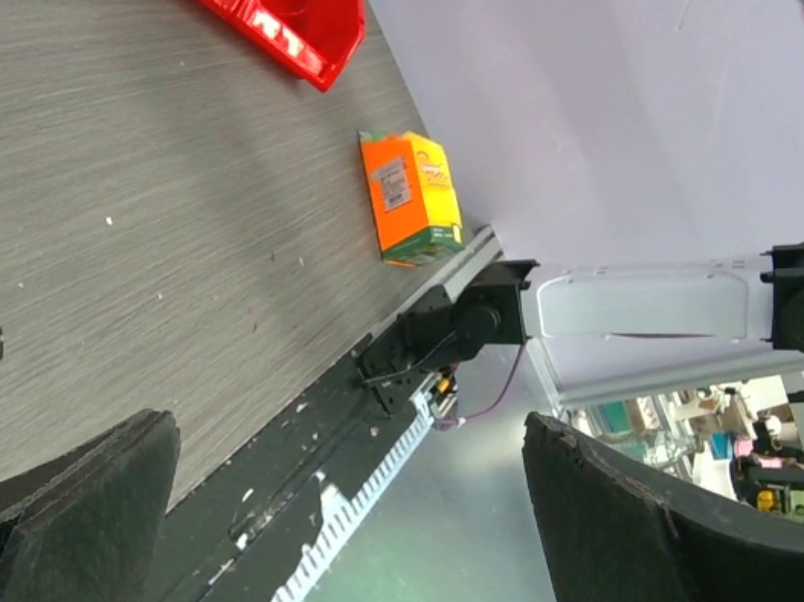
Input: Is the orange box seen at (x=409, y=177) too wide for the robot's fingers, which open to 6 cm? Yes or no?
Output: Yes
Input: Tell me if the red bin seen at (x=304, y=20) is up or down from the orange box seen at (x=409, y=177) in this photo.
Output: Up
